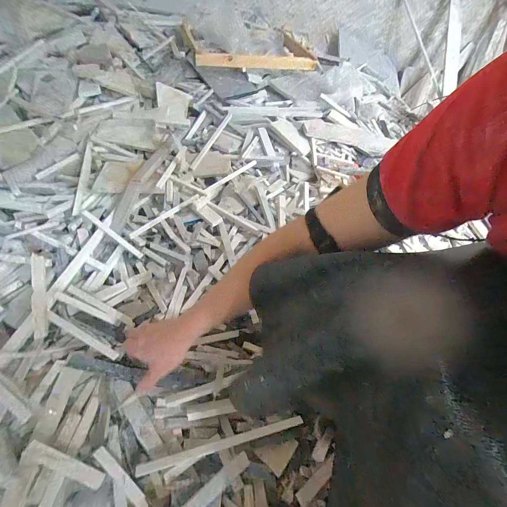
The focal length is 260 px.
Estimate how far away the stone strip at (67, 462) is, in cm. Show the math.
Endpoints: (24, 449), (103, 480)
True size ≈ 12.0 cm
Size in pixels = √((103 − 24)² + (480 − 449)²) = 85 px
Depth = focal length × true size / size in pixels = 260 × 12.0 / 85 = 36.7 cm
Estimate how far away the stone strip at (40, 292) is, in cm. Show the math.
Endpoints: (38, 255), (40, 340)
True size ≈ 16.7 cm
Size in pixels = √((40 − 38)² + (340 − 255)²) = 85 px
Depth = focal length × true size / size in pixels = 260 × 16.7 / 85 = 51.1 cm
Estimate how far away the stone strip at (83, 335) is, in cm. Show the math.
Endpoints: (48, 316), (118, 356)
True size ≈ 15.6 cm
Size in pixels = √((118 − 48)² + (356 − 316)²) = 81 px
Depth = focal length × true size / size in pixels = 260 × 15.6 / 81 = 50.1 cm
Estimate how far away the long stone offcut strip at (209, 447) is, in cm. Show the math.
Endpoints: (134, 473), (302, 418)
True size ≈ 29.3 cm
Size in pixels = √((302 − 134)² + (473 − 418)²) = 177 px
Depth = focal length × true size / size in pixels = 260 × 29.3 / 177 = 43.0 cm
